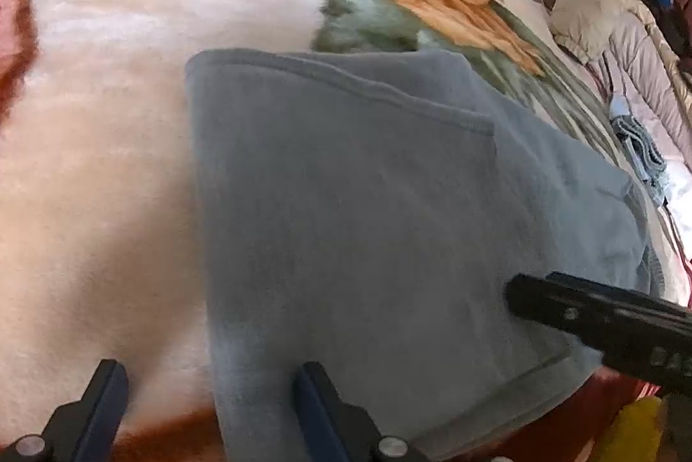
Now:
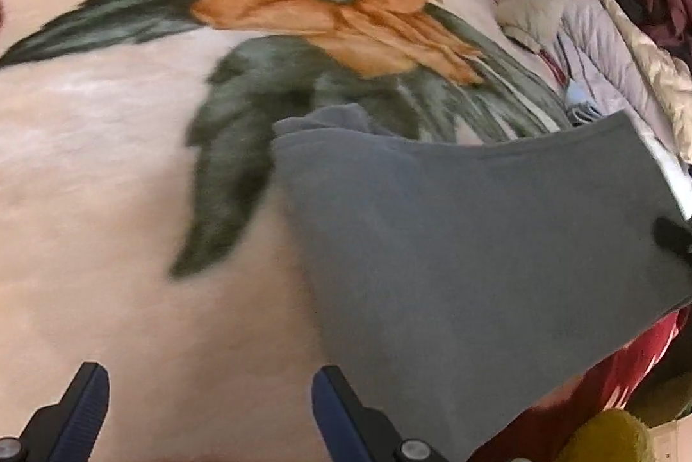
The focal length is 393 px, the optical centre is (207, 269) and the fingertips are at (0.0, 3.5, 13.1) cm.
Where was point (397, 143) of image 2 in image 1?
[504, 95]
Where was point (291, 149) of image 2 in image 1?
[423, 72]
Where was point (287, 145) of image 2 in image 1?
[417, 68]
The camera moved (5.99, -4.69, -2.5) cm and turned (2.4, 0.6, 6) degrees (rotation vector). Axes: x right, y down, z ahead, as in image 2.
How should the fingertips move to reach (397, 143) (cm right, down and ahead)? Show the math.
In image 1: (504, 95)
Lens distortion: too large to triangulate
Depth by eye: about 21.6 cm
Right of the camera: about 11.9 cm
Down from the camera: about -7.9 cm
From the fingertips = (right, down, depth) - fingertips = (11.9, -7.9, 21.6) - (0.0, 3.5, 13.1) = (11.9, -11.4, 8.5) cm
Between the fingers? no
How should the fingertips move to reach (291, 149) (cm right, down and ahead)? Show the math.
In image 1: (423, 72)
Lens distortion: too large to triangulate
Depth by eye: about 20.6 cm
Right of the camera: about 4.6 cm
Down from the camera: about -6.6 cm
From the fingertips = (right, down, depth) - fingertips = (4.6, -6.6, 20.6) - (0.0, 3.5, 13.1) = (4.6, -10.1, 7.5) cm
Between the fingers? no
